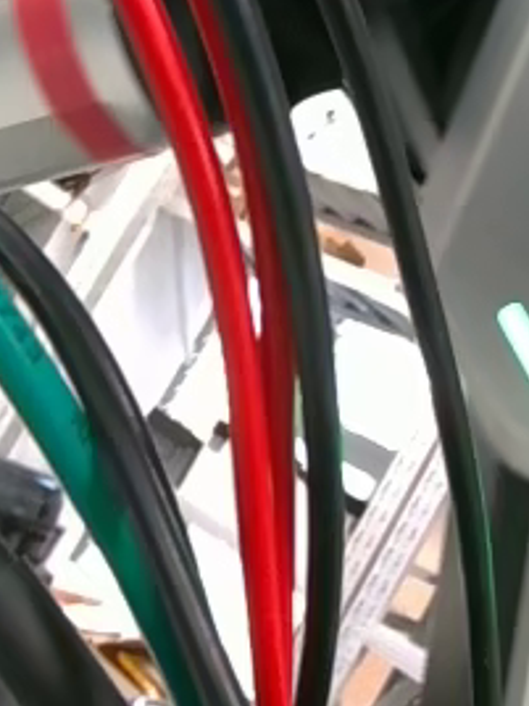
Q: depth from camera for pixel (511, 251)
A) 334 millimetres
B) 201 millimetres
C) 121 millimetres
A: B)
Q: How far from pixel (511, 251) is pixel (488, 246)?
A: 6 millimetres
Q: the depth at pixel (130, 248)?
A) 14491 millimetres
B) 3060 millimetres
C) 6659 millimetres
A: B)
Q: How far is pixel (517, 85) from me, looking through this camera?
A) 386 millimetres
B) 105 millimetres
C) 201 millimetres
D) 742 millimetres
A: C)
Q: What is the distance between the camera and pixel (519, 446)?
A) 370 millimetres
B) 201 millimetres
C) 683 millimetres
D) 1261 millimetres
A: B)
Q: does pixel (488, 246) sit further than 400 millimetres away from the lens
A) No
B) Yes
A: A)
